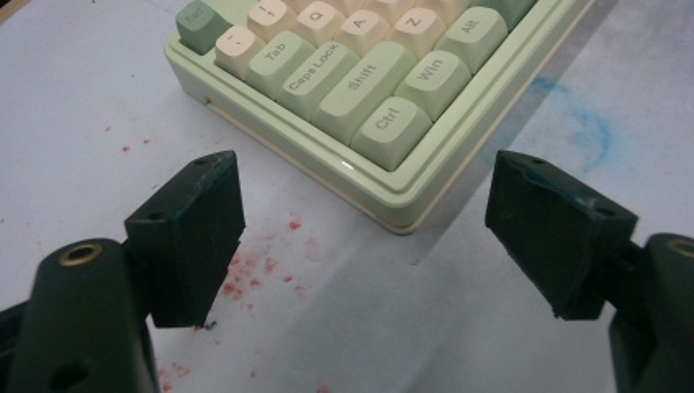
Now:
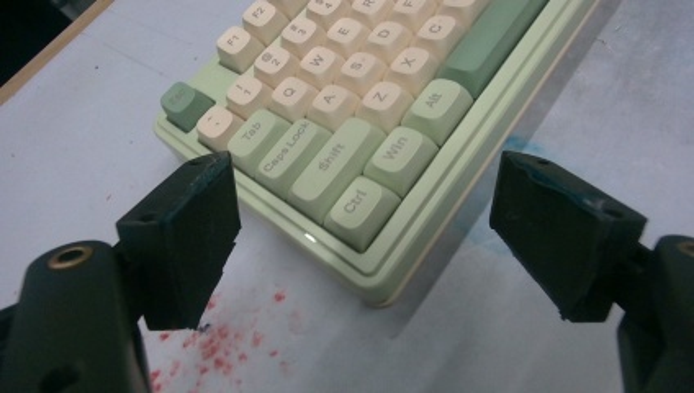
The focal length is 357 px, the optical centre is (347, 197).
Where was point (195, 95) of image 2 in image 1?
[213, 16]
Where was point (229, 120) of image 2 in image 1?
[251, 40]
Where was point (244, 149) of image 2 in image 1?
[268, 68]
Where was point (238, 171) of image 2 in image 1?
[260, 94]
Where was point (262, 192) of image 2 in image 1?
[285, 113]
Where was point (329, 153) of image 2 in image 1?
[360, 73]
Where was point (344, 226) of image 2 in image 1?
[376, 141]
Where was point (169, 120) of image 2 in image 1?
[182, 43]
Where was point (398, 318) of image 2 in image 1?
[421, 245]
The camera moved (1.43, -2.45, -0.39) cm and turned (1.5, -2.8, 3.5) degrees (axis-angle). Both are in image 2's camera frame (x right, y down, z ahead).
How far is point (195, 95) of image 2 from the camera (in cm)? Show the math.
Same point in image 1: (213, 16)
Lens distortion: small
Without the rotation = (213, 16) rotated by (-1.5, 2.8, -3.5) degrees = (224, 38)
Shift in y = 38 - 95 = -57 px
Pixels from centre = 38 - 197 = -159 px
Depth = (focal length × move down - pixels from centre × move ahead) / shift = (357 × (-2.45) - (-159) × (-0.39)) / (-57) = (-874.65 - 62.01) / (-57) = -936.66 / (-57) = 16.4 cm
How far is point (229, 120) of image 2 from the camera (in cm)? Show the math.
Same point in image 1: (251, 40)
Lens distortion: small
Without the rotation = (251, 40) rotated by (-1.5, 2.8, -3.5) degrees = (262, 58)
Shift in y = 58 - 120 = -62 px
Pixels from centre = 58 - 197 = -139 px
Depth = (focal length × move down - pixels from centre × move ahead) / shift = (357 × (-2.45) - (-139) × (-0.39)) / (-62) = (-874.65 - 54.21) / (-62) = -928.86 / (-62) = 15.0 cm
